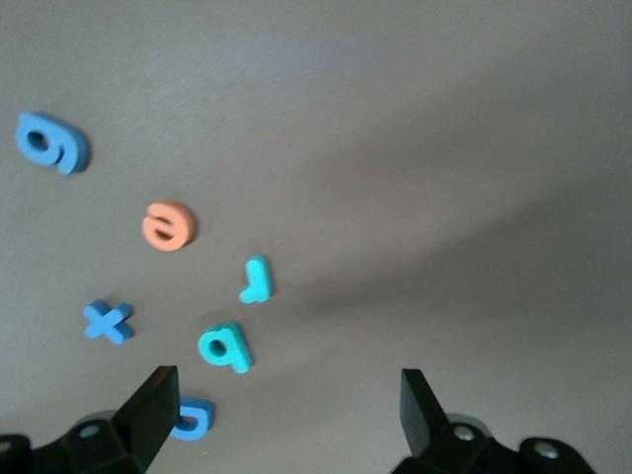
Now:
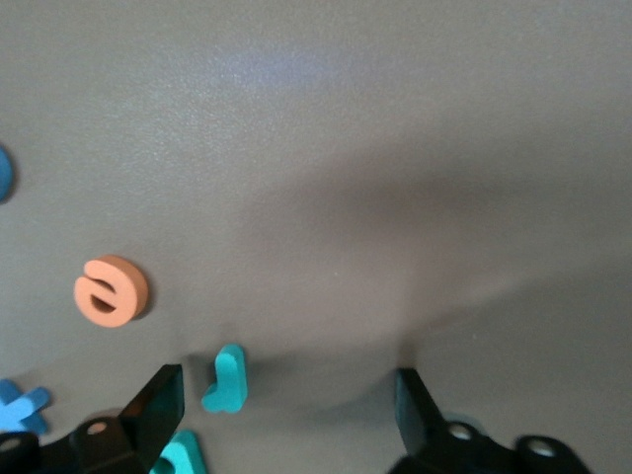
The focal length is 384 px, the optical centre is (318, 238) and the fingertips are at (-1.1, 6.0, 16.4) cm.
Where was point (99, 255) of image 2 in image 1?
[157, 199]
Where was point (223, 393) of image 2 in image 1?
[254, 289]
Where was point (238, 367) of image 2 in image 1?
[264, 270]
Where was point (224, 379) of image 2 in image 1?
[254, 279]
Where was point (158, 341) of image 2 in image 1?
[204, 258]
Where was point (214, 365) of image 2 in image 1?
[245, 270]
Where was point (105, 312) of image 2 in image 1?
[164, 241]
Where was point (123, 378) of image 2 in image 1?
[182, 289]
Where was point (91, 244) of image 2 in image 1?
[150, 193]
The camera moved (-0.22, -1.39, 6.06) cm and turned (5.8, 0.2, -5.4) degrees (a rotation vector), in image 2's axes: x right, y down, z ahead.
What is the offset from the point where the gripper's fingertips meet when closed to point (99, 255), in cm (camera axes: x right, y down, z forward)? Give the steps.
Same point in image 1: (157, 199)
Lens distortion: small
With the camera's turn undone = (157, 199) rotated by (-5.8, -0.2, 5.4) degrees = (159, 223)
Parallax in x = 159 - 99 = 60 px
Pixels from centre = 159 - 318 = -159 px
Depth = (focal length * move right - pixels from centre * move ahead) / parallax = (384 * (-0.22) - (-159) * 6.06) / 60 = (-84.48 - (-963.54)) / 60 = 879.06 / 60 = 14.7 cm
Right of the camera = (x - centre x) * depth / focal length = (99 - 318) * 14.7 / 384 = -8.4 cm
Down from the camera = (y - centre y) * depth / focal length = (255 - 238) * 14.7 / 384 = 0.7 cm
From the fingertips = (right, down, depth) - fingertips = (-8.4, 0.7, 14.7) - (-1.1, 6.0, 16.4) = (-7.3, -5.3, -1.7) cm
Between the fingers? no
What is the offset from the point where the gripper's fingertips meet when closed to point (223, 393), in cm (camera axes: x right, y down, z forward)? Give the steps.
Same point in image 1: (254, 289)
Lens distortion: small
With the camera's turn undone = (254, 289) rotated by (-5.8, -0.2, 5.4) degrees = (245, 323)
Parallax in y = 323 - 393 = -70 px
Pixels from centre = 323 - 238 = 85 px
Depth = (focal length * move down - pixels from centre * move ahead) / parallax = (384 * (-1.39) - 85 * 6.06) / (-70) = (-533.76 - 515.1) / (-70) = -1048.86 / (-70) = 15.0 cm
Right of the camera = (x - centre x) * depth / focal length = (223 - 318) * 15.0 / 384 = -3.7 cm
Down from the camera = (y - centre y) * depth / focal length = (393 - 238) * 15.0 / 384 = 6.1 cm
From the fingertips = (right, down, depth) - fingertips = (-3.7, 6.1, 15.0) - (-1.1, 6.0, 16.4) = (-2.6, 0.1, -1.4) cm
Between the fingers? maybe
